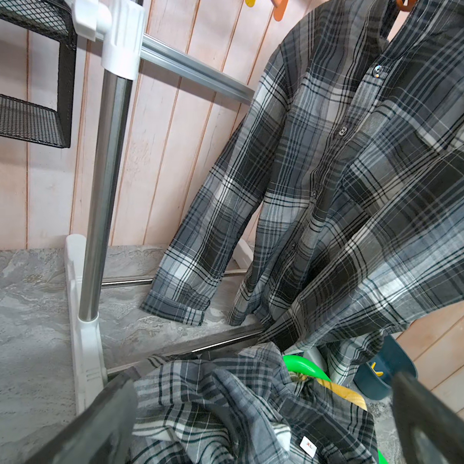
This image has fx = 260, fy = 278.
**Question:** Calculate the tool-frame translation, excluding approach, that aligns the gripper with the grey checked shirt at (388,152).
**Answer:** 16.2 cm right, 2.8 cm up

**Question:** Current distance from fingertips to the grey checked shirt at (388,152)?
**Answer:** 33.1 cm

